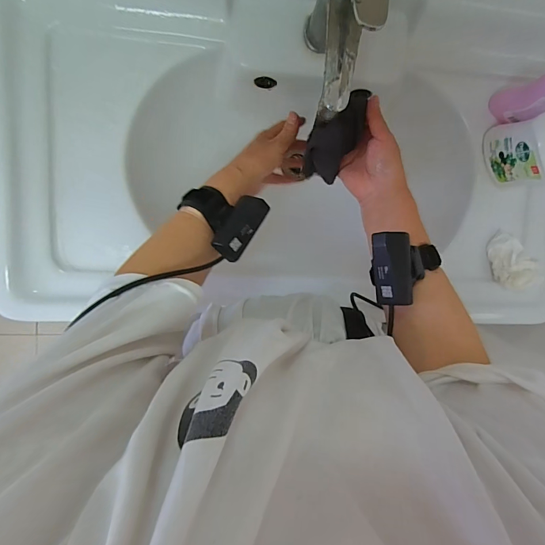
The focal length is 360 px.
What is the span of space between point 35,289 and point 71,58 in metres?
0.289

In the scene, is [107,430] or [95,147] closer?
[107,430]

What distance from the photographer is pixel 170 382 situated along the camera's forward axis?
0.239 m

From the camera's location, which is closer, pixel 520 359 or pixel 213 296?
pixel 213 296

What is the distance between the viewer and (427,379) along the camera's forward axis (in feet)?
1.033

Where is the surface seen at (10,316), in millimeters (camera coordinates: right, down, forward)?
(-324, 50, 475)

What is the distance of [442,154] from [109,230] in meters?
0.494

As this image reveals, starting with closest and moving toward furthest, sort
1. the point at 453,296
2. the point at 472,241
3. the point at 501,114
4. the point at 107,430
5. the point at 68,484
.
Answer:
the point at 68,484
the point at 107,430
the point at 453,296
the point at 501,114
the point at 472,241

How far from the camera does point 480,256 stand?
55.6 centimetres

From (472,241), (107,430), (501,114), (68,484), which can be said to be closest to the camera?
(68,484)

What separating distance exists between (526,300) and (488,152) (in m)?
0.236

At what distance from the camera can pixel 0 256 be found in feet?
1.527

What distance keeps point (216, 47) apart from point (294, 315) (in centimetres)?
35.6

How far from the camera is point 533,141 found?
396 millimetres

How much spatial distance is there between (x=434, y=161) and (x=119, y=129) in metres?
0.452

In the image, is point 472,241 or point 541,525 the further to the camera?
point 472,241

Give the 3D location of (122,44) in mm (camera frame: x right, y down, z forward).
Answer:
(-187, -287, 432)

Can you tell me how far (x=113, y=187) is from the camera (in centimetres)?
48.5

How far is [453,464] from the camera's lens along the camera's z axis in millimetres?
199

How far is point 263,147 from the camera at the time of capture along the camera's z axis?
414 mm

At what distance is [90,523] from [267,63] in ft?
1.627

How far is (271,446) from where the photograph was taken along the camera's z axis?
20.9 centimetres

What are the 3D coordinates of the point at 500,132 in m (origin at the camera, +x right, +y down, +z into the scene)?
(0.314, -0.194, 0.451)
